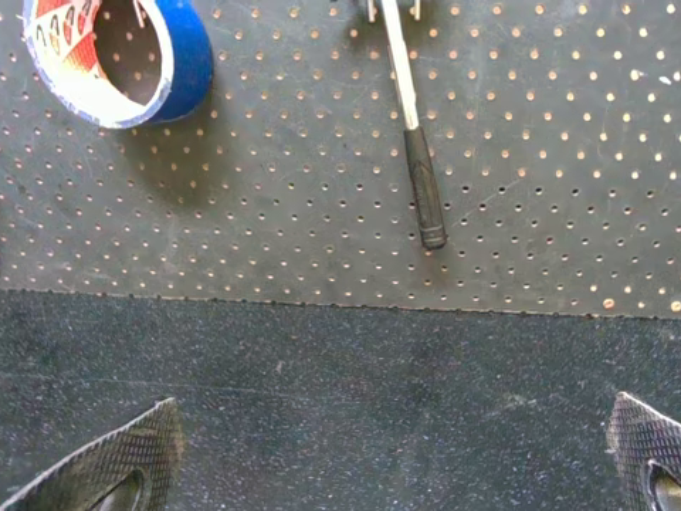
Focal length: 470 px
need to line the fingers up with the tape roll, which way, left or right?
left

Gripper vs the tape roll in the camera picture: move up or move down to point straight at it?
up

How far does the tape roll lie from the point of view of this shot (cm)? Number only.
30.3

